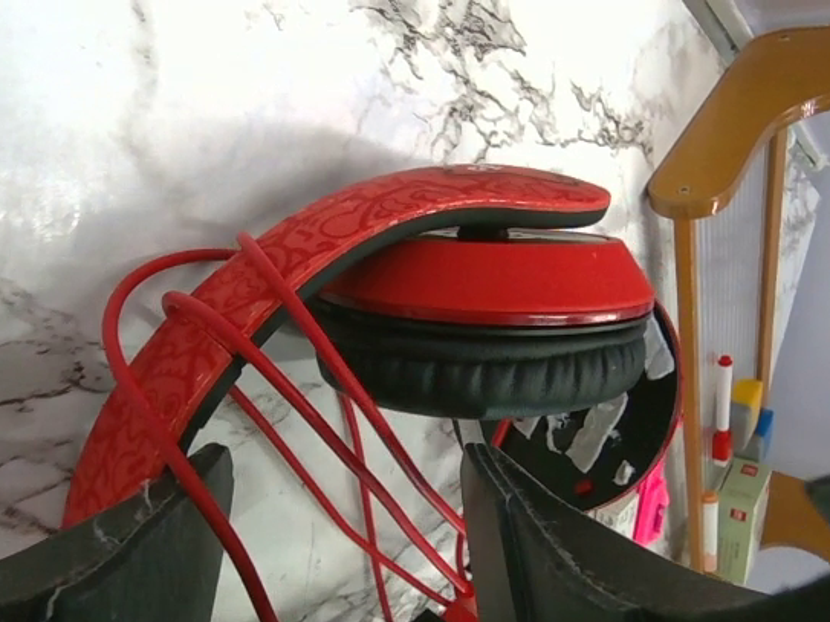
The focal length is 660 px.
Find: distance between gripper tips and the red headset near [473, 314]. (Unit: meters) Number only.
0.042
